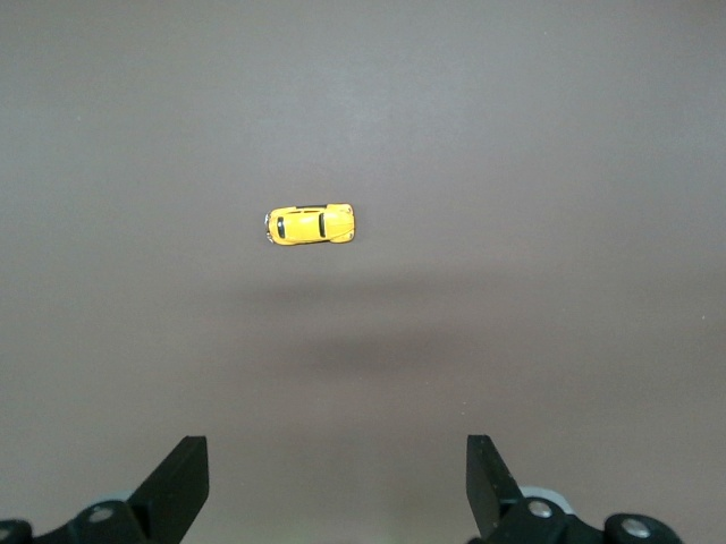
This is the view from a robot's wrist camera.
how far away is the spot at pixel (522, 119) from the camera in this shot
Give it in meters. Answer: 0.533
whats closer to the camera the spot at pixel (280, 256) or the spot at pixel (138, 506) Answer: spot at pixel (138, 506)
depth from camera for the spot at pixel (514, 402)
Give it in meters. Answer: 0.613
